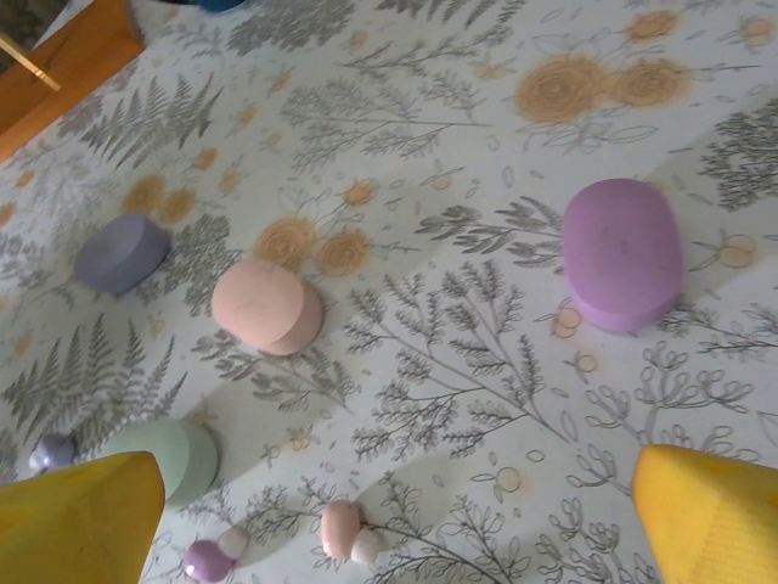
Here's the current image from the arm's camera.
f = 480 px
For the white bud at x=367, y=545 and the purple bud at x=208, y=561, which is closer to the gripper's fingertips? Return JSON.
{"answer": "white bud"}

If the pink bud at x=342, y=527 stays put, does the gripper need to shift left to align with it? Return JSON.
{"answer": true}

